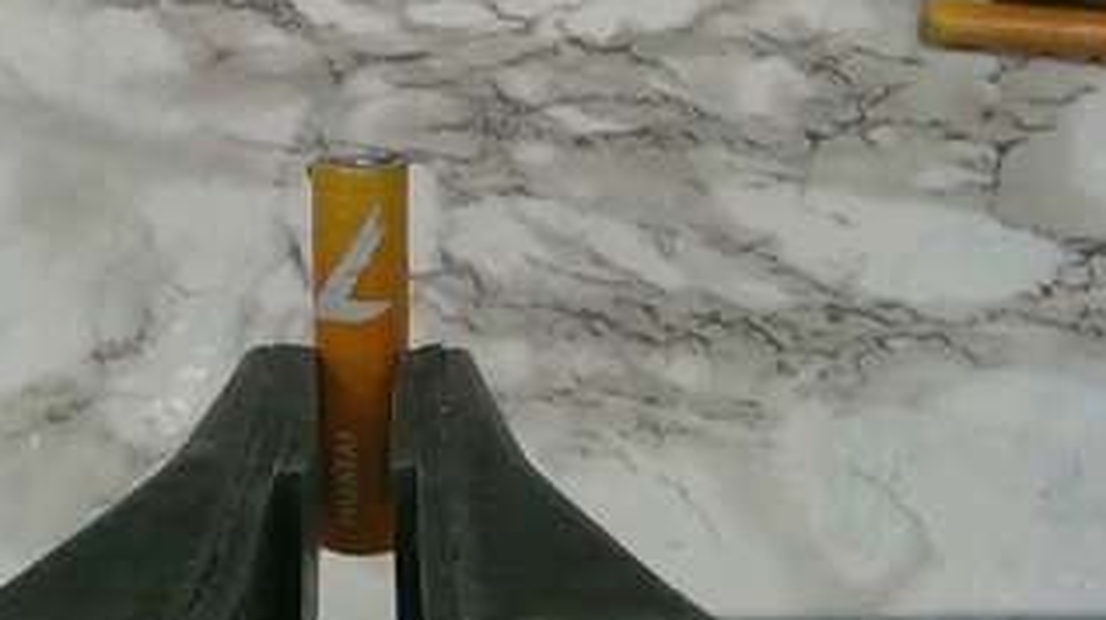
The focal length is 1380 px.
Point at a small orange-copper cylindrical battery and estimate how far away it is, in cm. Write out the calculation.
Location: (362, 285)
Opposite edges: (360, 159), (360, 555)
Apparent size = 555 - 159 = 396 px
True size ≈ 4.3 cm
Distance from the camera = focal length × true size / apparent size = 1380 × 4.3 / 396 = 15.0 cm
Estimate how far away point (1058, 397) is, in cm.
28.8
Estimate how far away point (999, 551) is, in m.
0.279
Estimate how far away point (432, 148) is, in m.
0.348
